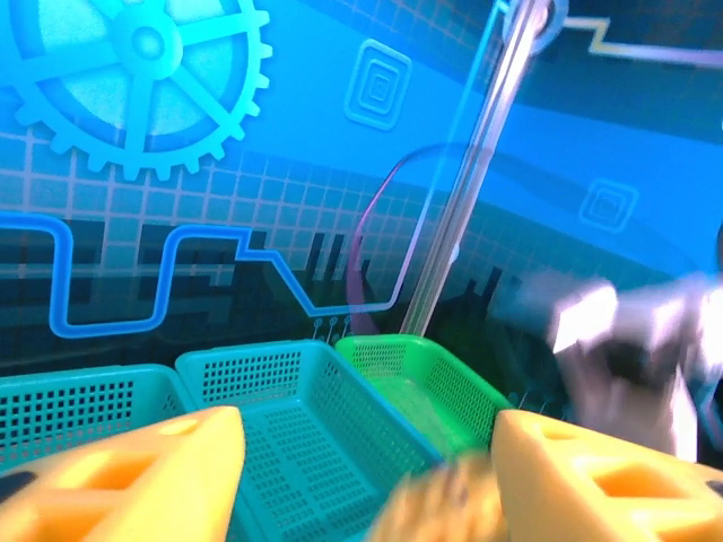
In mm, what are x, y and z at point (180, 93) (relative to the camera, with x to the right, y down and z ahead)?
(-204, -199, 491)

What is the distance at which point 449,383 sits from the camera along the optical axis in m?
0.875

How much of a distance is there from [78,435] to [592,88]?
902 mm

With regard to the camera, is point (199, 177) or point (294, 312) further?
point (294, 312)

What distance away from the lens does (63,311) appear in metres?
0.505

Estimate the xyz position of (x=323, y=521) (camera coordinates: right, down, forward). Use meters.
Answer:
(-0.048, 0.317, 0.552)

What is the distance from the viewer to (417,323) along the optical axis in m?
0.962

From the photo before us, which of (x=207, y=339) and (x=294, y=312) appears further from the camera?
(x=294, y=312)

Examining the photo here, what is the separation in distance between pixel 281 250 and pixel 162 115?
0.840 feet

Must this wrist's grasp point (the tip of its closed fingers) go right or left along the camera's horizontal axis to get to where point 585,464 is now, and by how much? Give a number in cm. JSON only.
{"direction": "right", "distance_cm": 3.5}

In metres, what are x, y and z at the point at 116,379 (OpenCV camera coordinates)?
(-0.305, 0.137, 0.544)

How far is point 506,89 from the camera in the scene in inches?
31.64

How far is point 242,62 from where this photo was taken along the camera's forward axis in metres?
0.521

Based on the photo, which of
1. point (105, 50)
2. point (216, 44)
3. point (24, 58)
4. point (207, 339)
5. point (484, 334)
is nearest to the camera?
point (24, 58)

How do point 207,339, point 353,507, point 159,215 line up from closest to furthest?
point 159,215
point 353,507
point 207,339

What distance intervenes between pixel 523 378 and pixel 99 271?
2.331 ft

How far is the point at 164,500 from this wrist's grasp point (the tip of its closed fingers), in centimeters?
4.3

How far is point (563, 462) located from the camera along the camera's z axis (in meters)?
0.068

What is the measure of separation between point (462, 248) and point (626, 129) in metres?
0.351

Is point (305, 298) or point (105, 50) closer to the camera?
point (105, 50)

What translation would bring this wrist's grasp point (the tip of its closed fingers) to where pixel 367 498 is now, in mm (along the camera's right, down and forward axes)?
(7, 282, 513)

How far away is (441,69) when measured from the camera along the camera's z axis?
2.398 ft

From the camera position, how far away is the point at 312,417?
0.732 meters

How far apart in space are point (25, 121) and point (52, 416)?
0.328 m

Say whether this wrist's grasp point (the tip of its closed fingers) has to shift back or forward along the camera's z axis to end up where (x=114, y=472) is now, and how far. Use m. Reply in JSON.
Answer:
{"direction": "back", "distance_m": 0.020}

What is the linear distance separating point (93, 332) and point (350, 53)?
49.8 cm

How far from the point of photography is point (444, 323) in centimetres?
93.9
